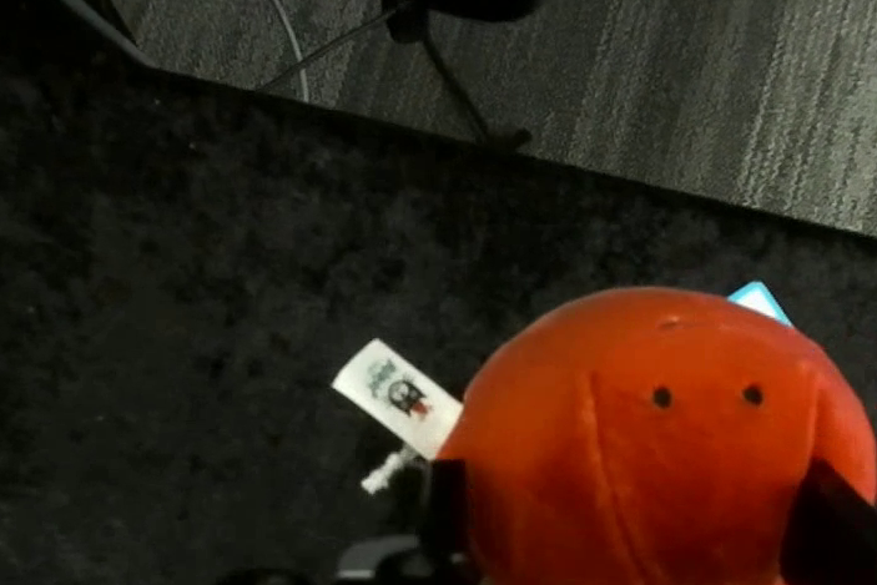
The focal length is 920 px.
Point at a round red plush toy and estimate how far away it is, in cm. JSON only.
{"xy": [656, 430], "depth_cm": 14.7}
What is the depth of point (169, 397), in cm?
21.4
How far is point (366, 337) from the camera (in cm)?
21.9
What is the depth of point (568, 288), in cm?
22.5
